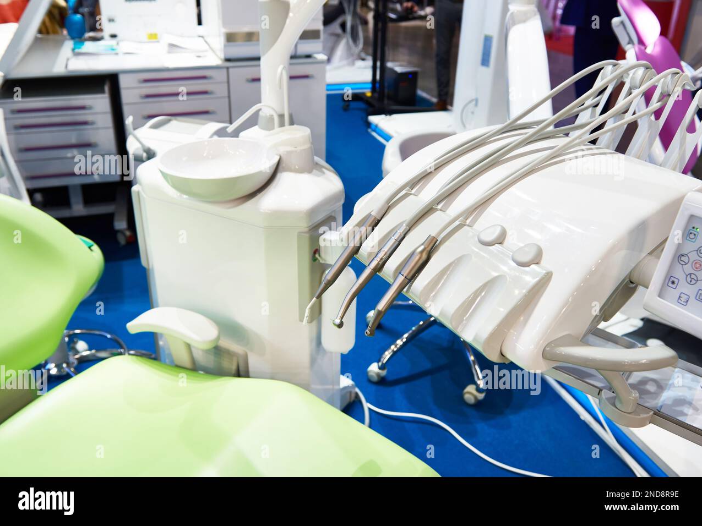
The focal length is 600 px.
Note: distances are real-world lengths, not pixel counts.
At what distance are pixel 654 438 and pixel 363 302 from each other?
1.30 meters

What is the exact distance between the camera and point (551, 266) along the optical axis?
28.6 inches

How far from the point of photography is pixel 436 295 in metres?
0.80

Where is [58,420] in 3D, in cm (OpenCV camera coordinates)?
(-61, 33, 124)

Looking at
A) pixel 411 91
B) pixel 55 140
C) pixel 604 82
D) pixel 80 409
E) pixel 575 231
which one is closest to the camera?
pixel 575 231

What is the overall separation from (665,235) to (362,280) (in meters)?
0.39

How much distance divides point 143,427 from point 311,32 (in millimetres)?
2646

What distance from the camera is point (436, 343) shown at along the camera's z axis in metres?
2.45

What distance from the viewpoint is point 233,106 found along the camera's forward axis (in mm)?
3275

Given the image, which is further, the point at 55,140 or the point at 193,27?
the point at 193,27

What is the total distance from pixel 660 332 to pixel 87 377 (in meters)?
2.11

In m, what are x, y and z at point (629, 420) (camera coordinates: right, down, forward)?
(0.37, 0.21, 0.79)

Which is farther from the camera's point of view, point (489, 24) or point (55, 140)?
point (489, 24)

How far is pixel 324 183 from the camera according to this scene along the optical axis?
4.87ft

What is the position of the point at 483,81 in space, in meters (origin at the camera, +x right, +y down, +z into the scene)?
(0.82, -1.12, 3.68)

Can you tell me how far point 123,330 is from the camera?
2.47 metres

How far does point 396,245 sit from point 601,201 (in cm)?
27

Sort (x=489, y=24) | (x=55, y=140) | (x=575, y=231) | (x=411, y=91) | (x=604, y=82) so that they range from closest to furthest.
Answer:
(x=575, y=231), (x=604, y=82), (x=55, y=140), (x=489, y=24), (x=411, y=91)

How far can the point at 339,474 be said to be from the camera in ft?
3.67

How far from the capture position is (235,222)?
1445 millimetres

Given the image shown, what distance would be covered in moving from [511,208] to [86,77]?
3.03 meters

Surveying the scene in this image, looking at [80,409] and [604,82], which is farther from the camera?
[80,409]

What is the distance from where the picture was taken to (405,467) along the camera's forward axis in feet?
3.70
